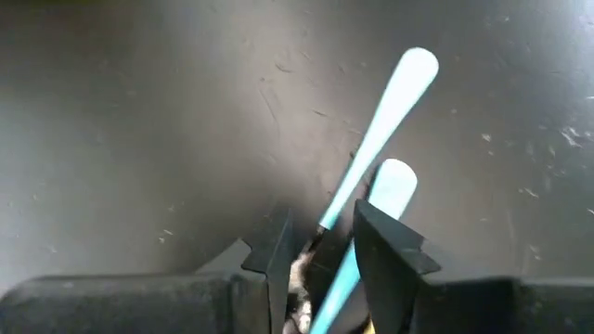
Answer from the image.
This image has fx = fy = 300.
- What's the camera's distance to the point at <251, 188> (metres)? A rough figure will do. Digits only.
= 0.13
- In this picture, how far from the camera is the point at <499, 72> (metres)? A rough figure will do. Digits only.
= 0.15
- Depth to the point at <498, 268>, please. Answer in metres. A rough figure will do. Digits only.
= 0.13
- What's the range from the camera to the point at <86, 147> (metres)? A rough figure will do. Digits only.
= 0.13
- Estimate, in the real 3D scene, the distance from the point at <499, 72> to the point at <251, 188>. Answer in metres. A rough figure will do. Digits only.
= 0.13
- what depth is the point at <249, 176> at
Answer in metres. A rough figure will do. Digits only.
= 0.13
